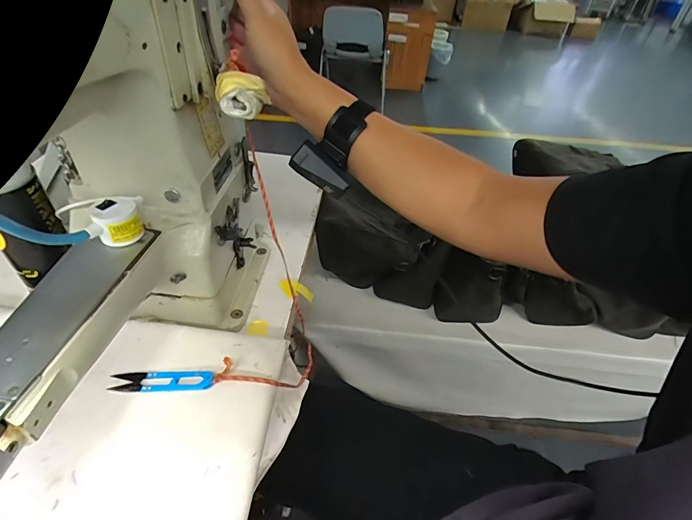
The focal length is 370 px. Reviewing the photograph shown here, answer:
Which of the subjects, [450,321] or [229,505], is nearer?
[229,505]

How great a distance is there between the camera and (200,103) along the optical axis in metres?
0.35

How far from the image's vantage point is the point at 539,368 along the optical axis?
767mm

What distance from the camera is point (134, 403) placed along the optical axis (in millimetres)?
366

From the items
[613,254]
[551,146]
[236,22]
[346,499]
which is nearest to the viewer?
[613,254]

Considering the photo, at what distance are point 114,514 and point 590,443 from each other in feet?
3.70

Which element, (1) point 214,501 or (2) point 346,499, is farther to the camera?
(2) point 346,499

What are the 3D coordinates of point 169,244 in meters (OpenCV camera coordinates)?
(-0.171, -0.015, 0.361)

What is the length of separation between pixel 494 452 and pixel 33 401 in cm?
52.5

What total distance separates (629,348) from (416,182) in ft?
2.10

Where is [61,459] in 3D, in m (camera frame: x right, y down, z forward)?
(-0.250, 0.174, 0.328)

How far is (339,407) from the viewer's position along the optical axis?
0.56m

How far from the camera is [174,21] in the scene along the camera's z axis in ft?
0.94

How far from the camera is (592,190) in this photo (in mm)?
288

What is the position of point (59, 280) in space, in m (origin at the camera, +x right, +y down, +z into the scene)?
(-0.230, 0.016, 0.301)

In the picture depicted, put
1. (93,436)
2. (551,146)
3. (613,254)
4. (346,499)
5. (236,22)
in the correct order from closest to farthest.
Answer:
(613,254) → (93,436) → (236,22) → (346,499) → (551,146)

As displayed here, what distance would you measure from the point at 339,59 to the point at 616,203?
106.91 inches

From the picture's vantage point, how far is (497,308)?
28.70 inches

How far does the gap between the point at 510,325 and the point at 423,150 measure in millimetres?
515

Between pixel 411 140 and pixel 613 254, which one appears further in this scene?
pixel 411 140

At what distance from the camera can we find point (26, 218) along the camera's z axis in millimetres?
402

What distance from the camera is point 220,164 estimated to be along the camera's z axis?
1.321ft

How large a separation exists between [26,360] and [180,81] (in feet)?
0.76
